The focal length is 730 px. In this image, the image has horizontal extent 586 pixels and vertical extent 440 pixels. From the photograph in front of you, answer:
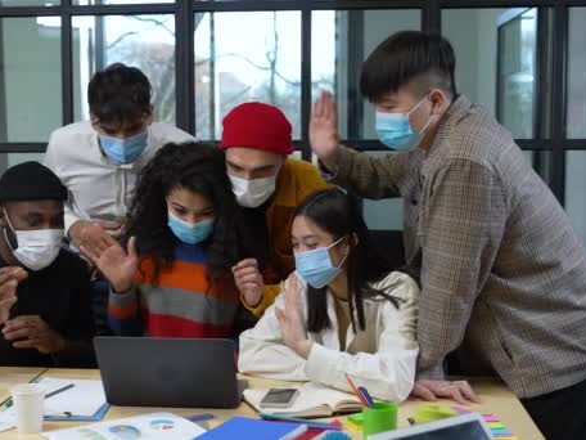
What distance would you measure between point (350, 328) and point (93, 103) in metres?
1.13

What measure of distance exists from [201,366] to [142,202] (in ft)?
2.66

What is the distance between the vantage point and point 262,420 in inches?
65.3

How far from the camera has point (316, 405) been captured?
174 centimetres

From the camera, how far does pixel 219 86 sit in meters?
2.92

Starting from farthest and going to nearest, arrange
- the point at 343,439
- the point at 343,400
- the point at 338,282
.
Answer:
the point at 338,282 > the point at 343,400 > the point at 343,439

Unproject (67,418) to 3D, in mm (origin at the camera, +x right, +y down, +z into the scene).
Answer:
(-525, 462, 1669)

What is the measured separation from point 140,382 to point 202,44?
1597 mm

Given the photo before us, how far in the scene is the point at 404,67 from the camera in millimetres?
1943

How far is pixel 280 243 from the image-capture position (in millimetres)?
2399

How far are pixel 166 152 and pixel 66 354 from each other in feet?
2.34

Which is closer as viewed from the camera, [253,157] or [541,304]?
[541,304]

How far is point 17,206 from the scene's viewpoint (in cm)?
220

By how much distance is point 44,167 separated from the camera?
7.57 ft

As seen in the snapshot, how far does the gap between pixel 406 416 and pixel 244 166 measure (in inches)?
35.8

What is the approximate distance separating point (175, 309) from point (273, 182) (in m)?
0.51

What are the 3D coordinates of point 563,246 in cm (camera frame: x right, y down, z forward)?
(71, 7, 192)

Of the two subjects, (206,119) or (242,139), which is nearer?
(242,139)

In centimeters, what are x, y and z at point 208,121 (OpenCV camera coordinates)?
(-34, -40, 293)

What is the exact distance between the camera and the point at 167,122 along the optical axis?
2926 mm

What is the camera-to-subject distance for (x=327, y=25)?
2867 mm

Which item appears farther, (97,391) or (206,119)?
(206,119)

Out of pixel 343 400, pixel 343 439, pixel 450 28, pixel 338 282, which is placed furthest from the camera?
pixel 450 28
